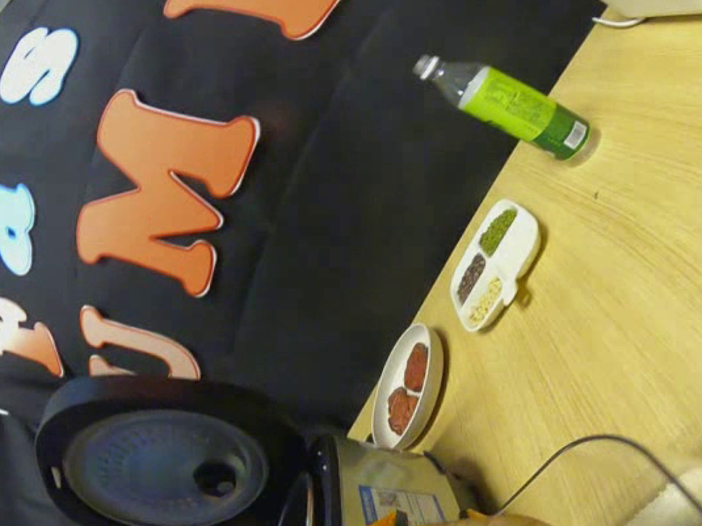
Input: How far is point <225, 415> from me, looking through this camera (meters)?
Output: Approx. 0.296 m.
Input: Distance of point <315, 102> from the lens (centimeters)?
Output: Approx. 61.4 cm.
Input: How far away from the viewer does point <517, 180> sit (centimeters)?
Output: Approx. 56.1 cm.
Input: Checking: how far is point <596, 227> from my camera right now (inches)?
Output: Approx. 13.3 in.
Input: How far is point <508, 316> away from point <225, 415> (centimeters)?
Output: Approx. 31.3 cm.
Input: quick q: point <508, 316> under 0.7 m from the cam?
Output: Yes.
